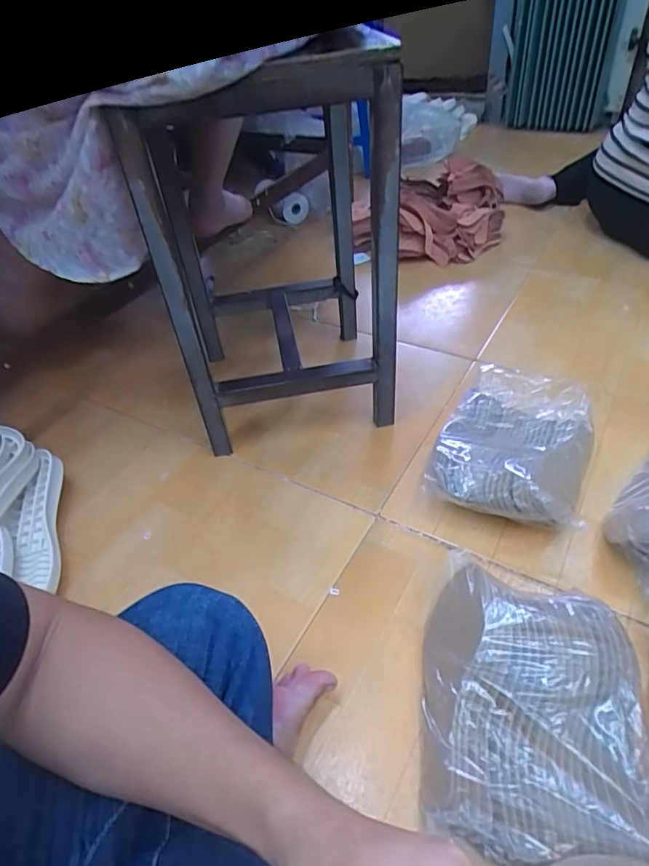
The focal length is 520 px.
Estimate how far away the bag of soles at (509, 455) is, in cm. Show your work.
Opposite edges: (441, 428), (588, 466)
True size ~ 22.0 cm
Size in the image = sqrt((588 - 441)**2 + (466 - 428)**2) = 152 px
Distance from the camera = focal length * true size / size in the image = 520 * 22.0 / 152 = 75.3 cm
